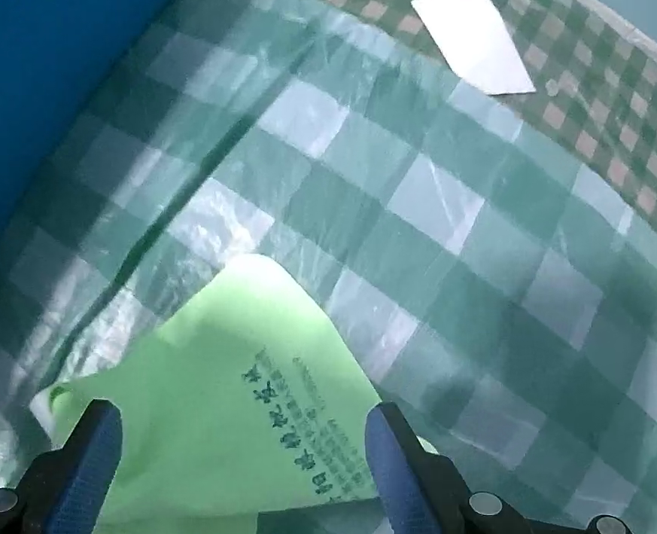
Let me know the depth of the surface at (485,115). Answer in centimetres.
19.7

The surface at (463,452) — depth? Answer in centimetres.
17.1

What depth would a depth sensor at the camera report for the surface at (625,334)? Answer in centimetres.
18.1

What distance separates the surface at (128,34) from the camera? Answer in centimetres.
19.4

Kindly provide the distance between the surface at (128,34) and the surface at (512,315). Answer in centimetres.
21.9

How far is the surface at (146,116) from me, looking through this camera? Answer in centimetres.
19.4

